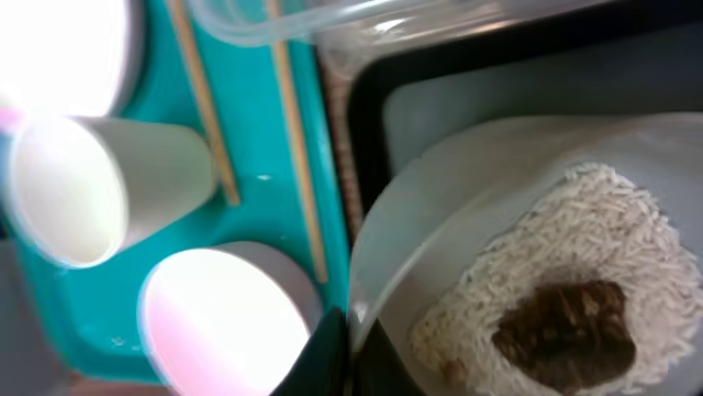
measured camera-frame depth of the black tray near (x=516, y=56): 7 inches.
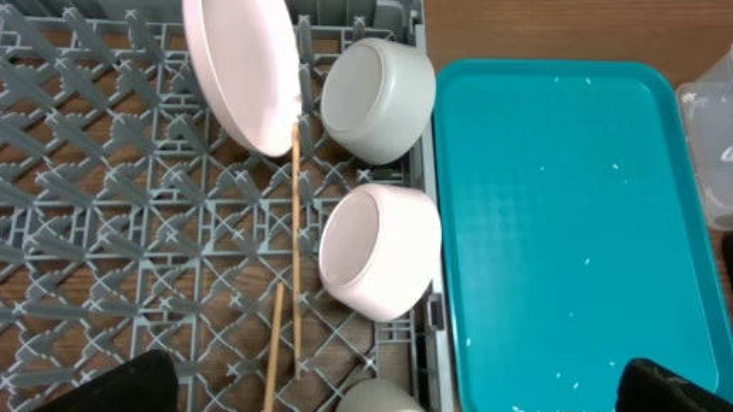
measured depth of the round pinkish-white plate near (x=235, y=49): 16 inches.
